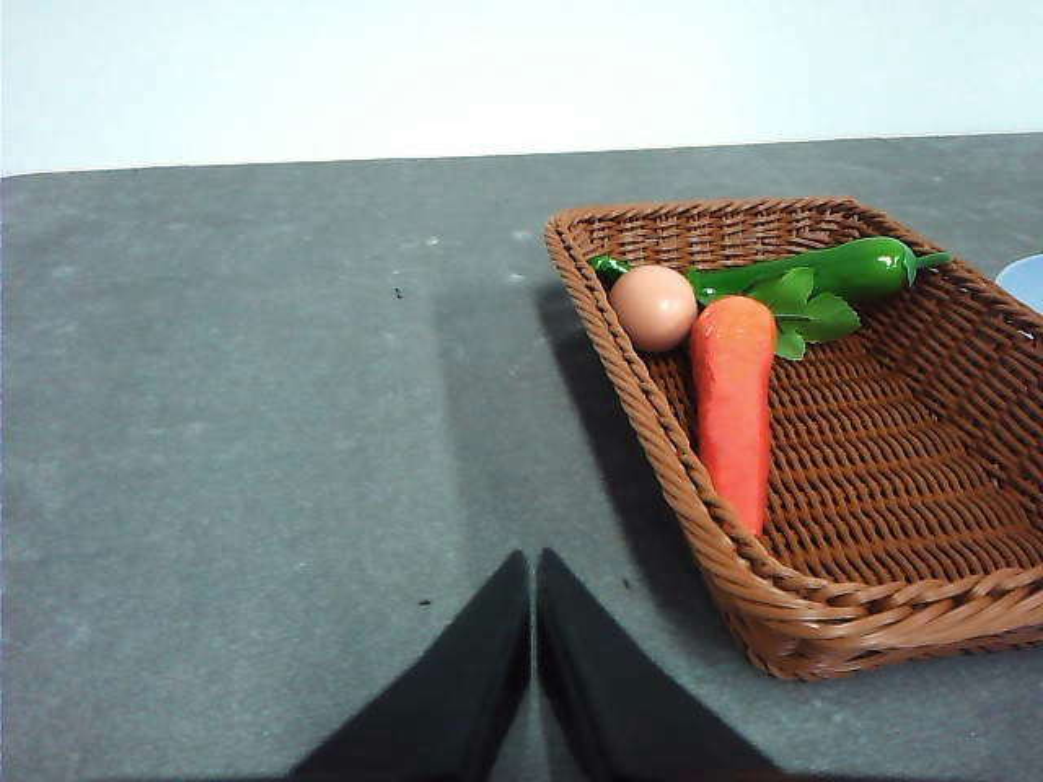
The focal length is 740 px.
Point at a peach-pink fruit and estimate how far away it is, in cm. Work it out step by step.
Location: (655, 303)
Endpoints: (633, 267), (681, 343)
Size in the image = sqrt((681 - 633)^2 + (343 - 267)^2) = 90 px
True size: about 4.7 cm
Depth = focal length * true size / size in the image = 740 * 4.7 / 90 = 38.6 cm
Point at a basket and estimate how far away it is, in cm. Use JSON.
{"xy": [706, 518], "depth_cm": 21.1}
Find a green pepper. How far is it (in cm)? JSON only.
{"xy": [820, 267], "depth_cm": 38.1}
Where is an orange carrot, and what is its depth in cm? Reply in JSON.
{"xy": [737, 393], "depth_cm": 30.4}
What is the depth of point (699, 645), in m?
0.25
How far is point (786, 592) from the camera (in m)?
0.19
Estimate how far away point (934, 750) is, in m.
0.22
